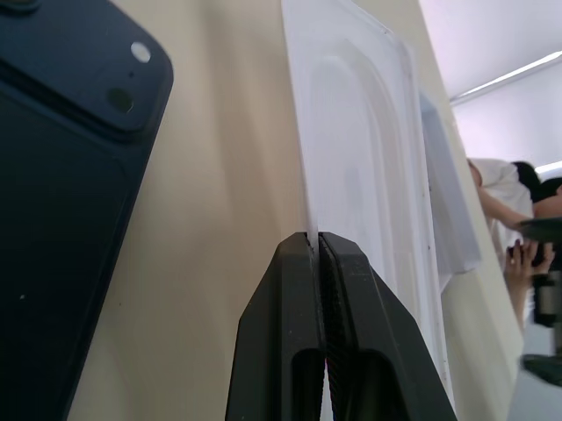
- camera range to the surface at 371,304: 7cm
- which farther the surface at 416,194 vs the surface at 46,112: The surface at 416,194
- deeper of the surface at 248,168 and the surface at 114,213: The surface at 248,168
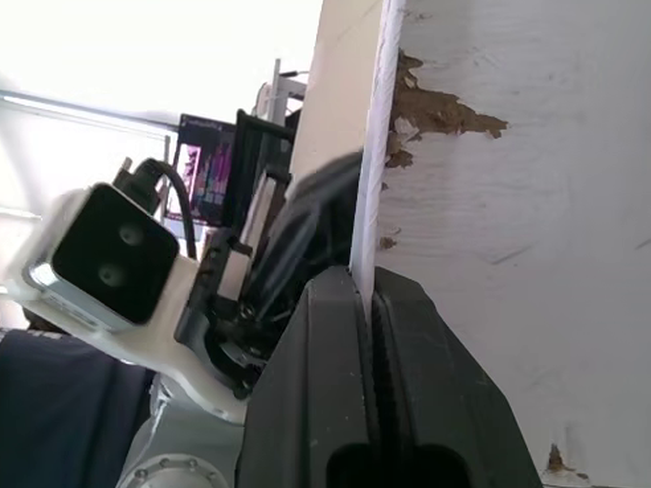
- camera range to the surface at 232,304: 18cm
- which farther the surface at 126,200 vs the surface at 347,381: The surface at 126,200
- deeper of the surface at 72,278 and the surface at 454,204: The surface at 72,278
